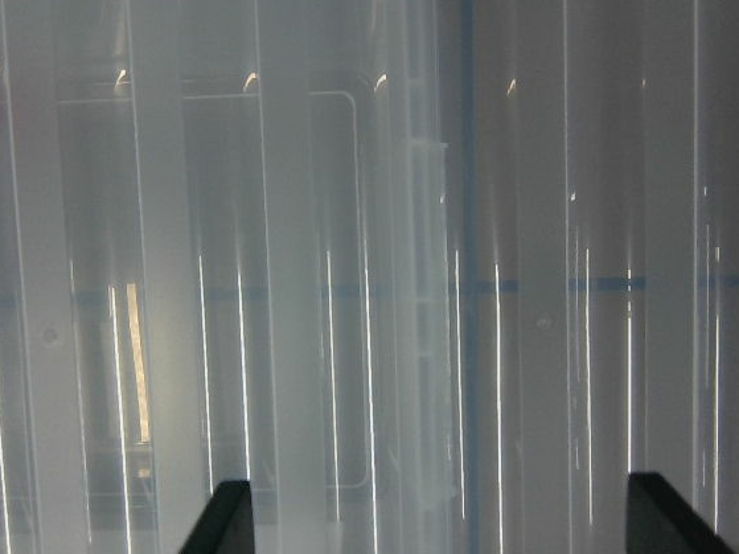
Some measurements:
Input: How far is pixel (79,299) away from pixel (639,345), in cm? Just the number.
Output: 44.2
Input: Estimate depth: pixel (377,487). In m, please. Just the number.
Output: 0.494
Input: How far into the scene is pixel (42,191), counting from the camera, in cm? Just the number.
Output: 47.9
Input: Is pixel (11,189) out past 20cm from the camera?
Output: Yes.
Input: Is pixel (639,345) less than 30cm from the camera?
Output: No.
